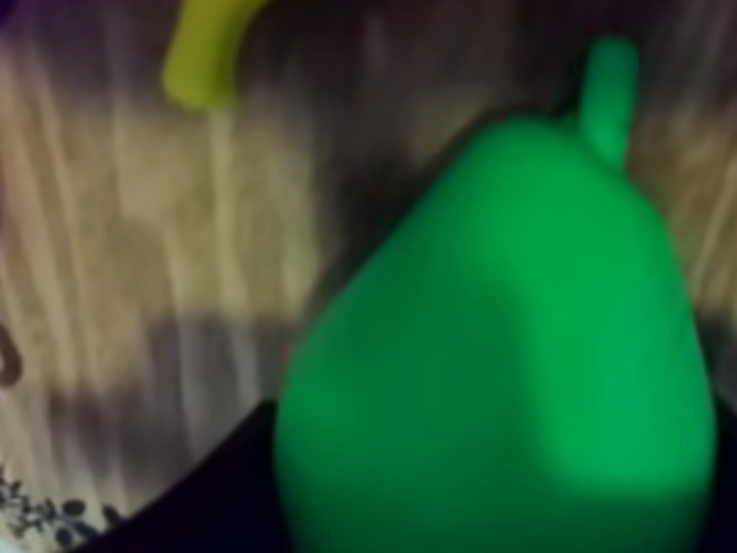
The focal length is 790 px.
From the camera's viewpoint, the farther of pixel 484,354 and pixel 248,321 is pixel 248,321.
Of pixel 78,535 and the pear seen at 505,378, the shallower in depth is the pear seen at 505,378.
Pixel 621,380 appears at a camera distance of 9.6 cm.
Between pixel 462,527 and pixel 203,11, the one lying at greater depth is pixel 203,11.
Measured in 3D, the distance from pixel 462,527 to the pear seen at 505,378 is 1.9 cm.
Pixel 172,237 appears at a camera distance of 15.7 cm.
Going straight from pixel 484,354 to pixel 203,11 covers 6.6 cm.
